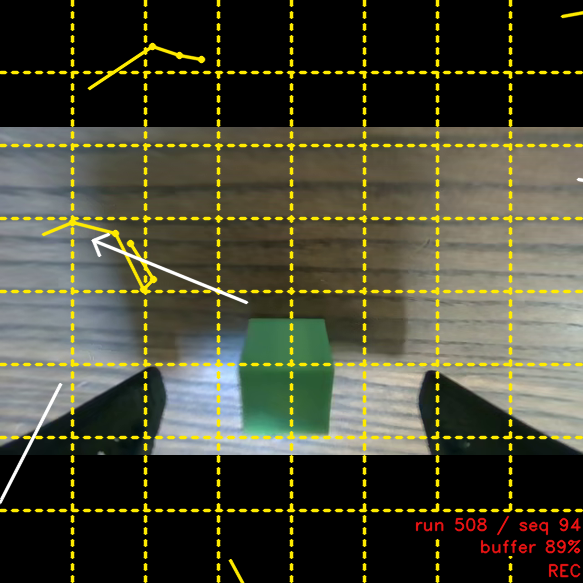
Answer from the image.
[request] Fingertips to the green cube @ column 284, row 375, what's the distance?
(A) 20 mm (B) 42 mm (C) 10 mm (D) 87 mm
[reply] A
